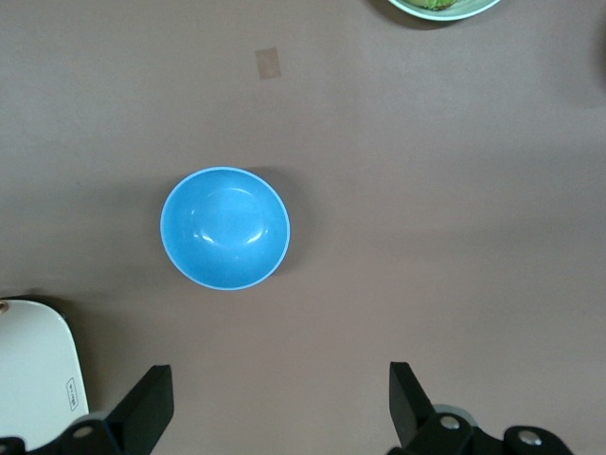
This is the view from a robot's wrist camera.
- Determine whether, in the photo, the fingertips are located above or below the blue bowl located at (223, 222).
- below
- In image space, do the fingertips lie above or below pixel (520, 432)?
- above
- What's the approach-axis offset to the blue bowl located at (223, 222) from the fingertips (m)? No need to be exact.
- approx. 0.27 metres
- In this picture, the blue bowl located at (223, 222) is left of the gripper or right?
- left
